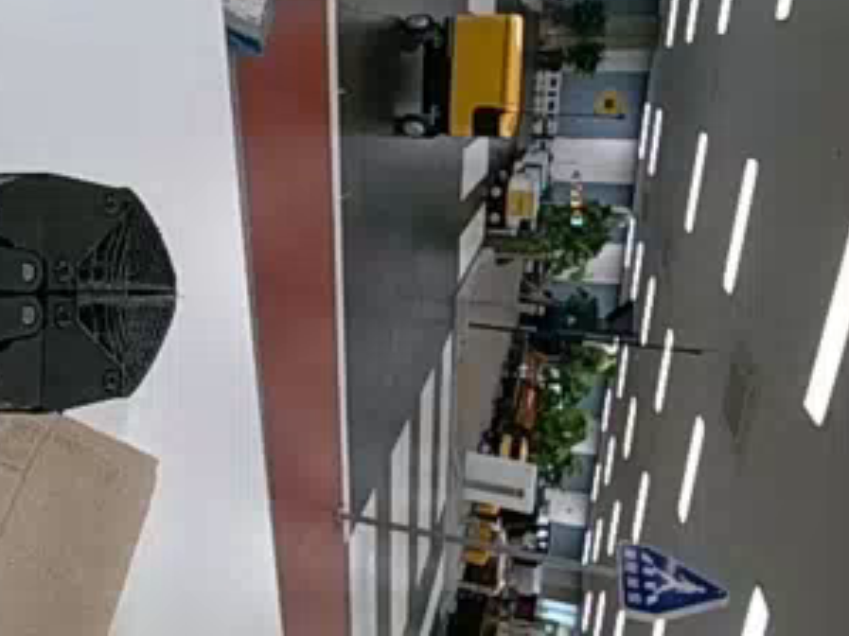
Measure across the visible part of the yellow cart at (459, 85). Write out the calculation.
Physical span ≈ 69.5 cm
Edges: (459, 18), (459, 134)
Span in pixels = 134 − 18 = 116 px
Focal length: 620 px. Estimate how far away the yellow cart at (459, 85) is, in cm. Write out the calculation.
Distance from the camera = focal length × physical span / span in pixels = 620 × 69.5 / 116 = 371.5 cm
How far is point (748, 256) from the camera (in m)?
5.46
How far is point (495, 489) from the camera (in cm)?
754.8
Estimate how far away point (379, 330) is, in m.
4.10
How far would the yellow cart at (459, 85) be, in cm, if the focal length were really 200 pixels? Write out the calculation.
Distance from the camera = focal length × physical span / span in pixels = 200 × 69.5 / 116 = 119.8 cm
